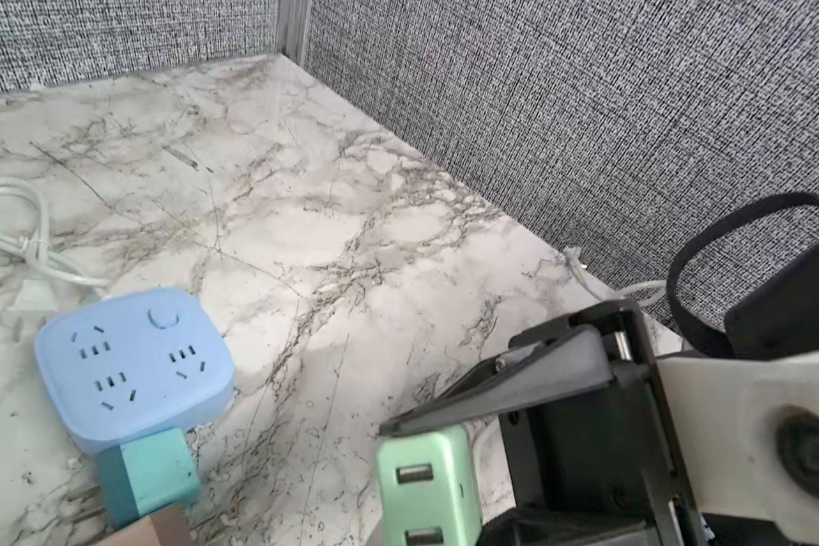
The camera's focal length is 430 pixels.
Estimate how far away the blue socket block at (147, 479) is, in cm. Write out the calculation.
Real size ≈ 3.9 cm
Edges: (135, 440), (157, 509)
Size in the image = √((157 - 135)² + (509 - 440)²) = 72 px
Depth = focal length · real size / size in the image = 430 · 3.9 / 72 = 23.3 cm
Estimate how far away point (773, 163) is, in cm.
47.8
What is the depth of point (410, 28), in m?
0.613
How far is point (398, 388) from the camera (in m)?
0.360
